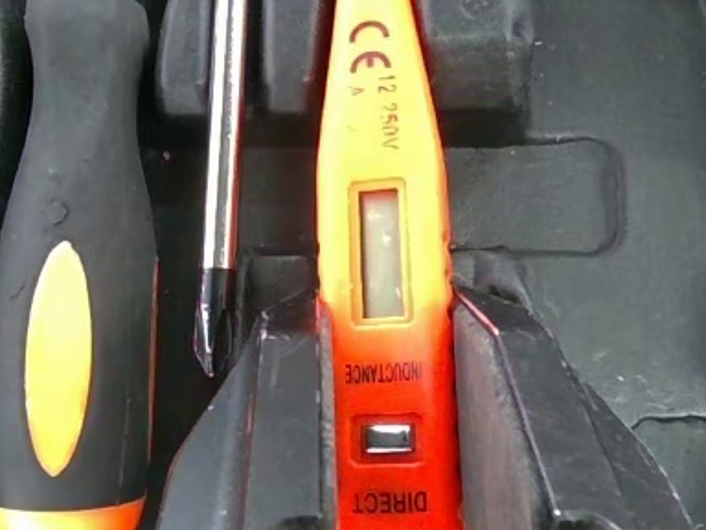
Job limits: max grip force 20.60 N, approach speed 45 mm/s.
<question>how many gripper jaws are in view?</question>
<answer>two</answer>
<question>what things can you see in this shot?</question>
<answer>voltage tester, screwdriver shaft, black and orange handle, gripper jaws, black molded case</answer>
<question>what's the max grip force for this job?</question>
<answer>20.60 N</answer>
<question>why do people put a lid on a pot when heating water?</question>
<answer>A lid traps heat and steam, so the water boils sooner.</answer>
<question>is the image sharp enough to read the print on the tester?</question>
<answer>Mostly, the larger words are readable but the image is a bit soft and grainy.</answer>
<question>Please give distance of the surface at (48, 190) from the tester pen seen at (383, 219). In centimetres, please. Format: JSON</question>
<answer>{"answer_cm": 4.5}</answer>
